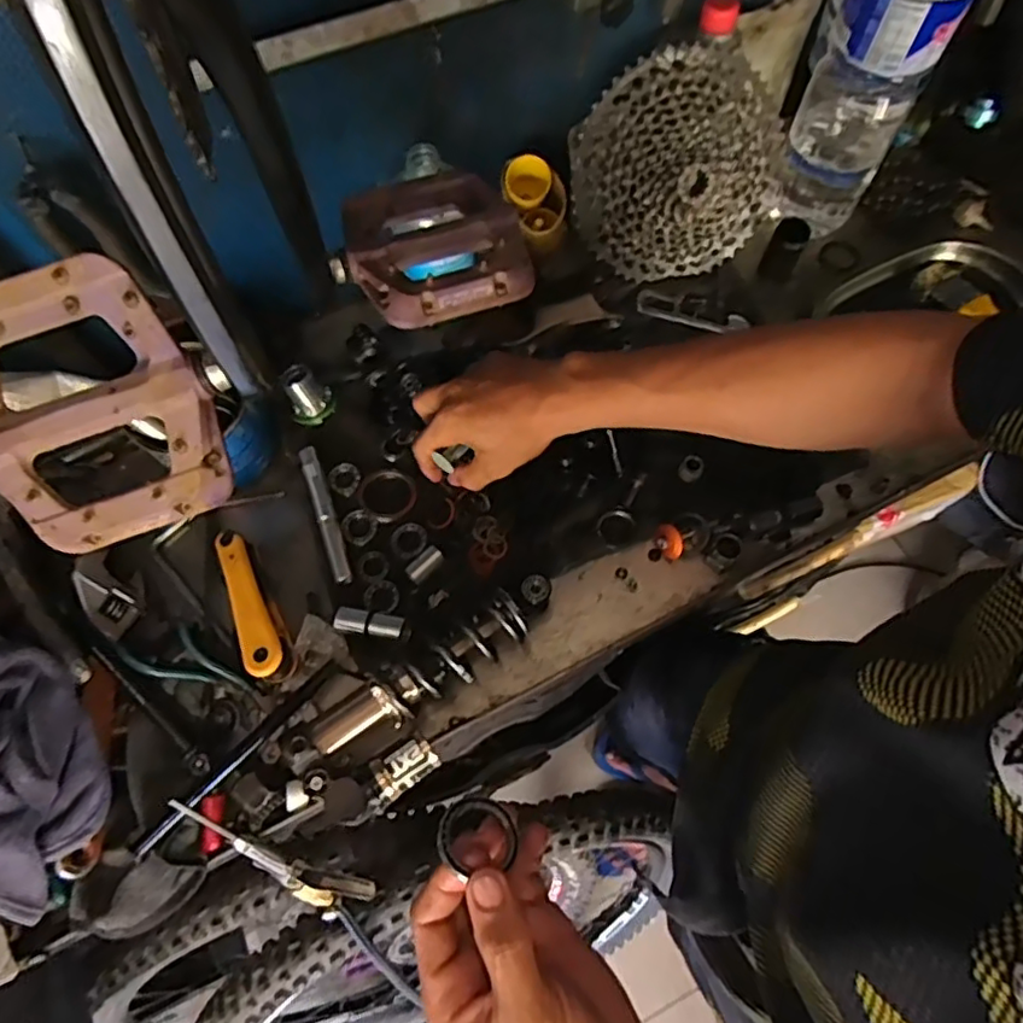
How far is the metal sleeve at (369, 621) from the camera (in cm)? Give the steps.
Opposite edges: (333, 618), (405, 629)
Physical size across the view ≈ 5.9 cm
Size in the image = √((405 − 333)² + (629 − 618)²) = 73 px
Focal length ≈ 690 px
Distance = focal length × physical size ÷ size in the image = 690 × 5.9 ÷ 73 = 55.8 cm
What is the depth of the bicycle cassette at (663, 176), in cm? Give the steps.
Opposite edges: (678, 43), (678, 278)
Physical size across the view ≈ 21.5 cm
Size in the image = 278 − 43 = 235 px
Distance = focal length × physical size ÷ size in the image = 690 × 21.5 ÷ 235 = 63.1 cm
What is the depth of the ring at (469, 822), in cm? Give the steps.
Opposite edges: (465, 796), (465, 881)
Physical size across the view ≈ 4.2 cm
Size in the image = 881 − 796 = 85 px
Distance = focal length × physical size ÷ size in the image = 690 × 4.2 ÷ 85 = 34.1 cm
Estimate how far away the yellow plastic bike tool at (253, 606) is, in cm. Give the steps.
Opposite edges: (229, 532), (266, 679)
Physical size across the view ≈ 12.3 cm
Size in the image = √((266 − 229)² + (679 − 532)²) = 152 px
Distance = focal length × physical size ÷ size in the image = 690 × 12.3 ÷ 152 = 55.8 cm
